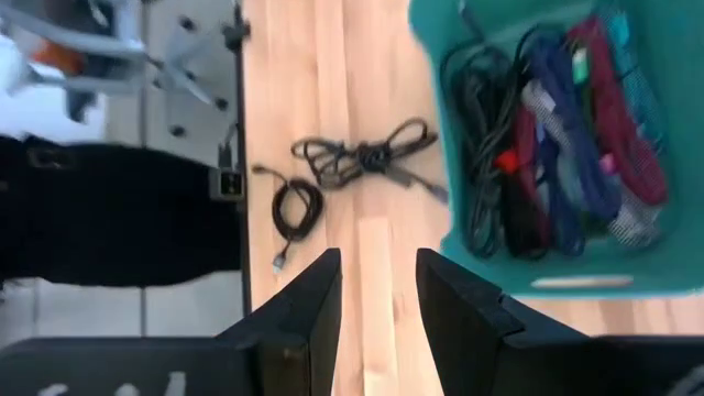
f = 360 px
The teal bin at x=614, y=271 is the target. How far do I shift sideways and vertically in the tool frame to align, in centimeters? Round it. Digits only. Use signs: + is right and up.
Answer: [20, -9]
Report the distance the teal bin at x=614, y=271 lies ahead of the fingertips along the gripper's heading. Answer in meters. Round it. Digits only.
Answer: 0.15
